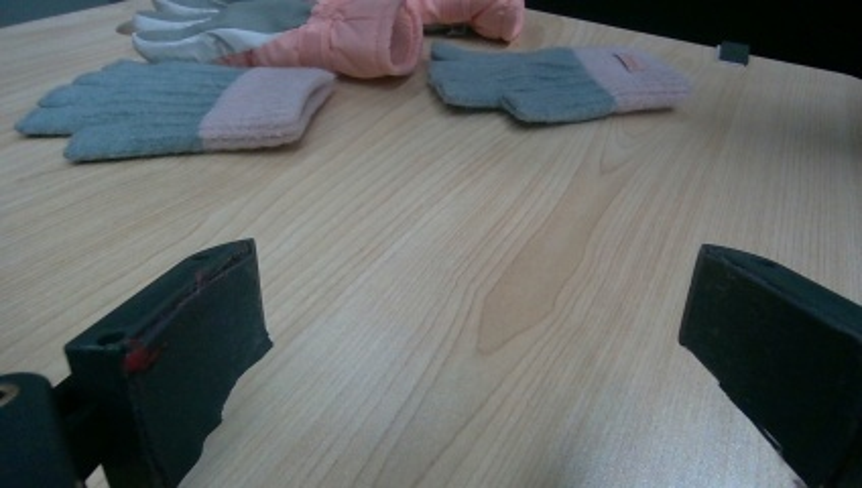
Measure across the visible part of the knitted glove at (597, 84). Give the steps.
Real size ≈ 15.9 cm
Opposite edges: (429, 81), (689, 87)
Size in pixels = √((689 − 429)² + (87 − 81)²) = 260 px
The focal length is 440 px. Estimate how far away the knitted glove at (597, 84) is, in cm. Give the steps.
Depth = focal length × real size ÷ size in pixels = 440 × 15.9 ÷ 260 = 26.9 cm
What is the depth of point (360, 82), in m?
0.30
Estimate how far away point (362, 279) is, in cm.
16.7
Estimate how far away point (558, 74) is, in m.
0.28
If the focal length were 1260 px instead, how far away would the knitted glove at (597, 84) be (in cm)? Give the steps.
Depth = focal length × real size ÷ size in pixels = 1260 × 15.9 ÷ 260 = 77.1 cm
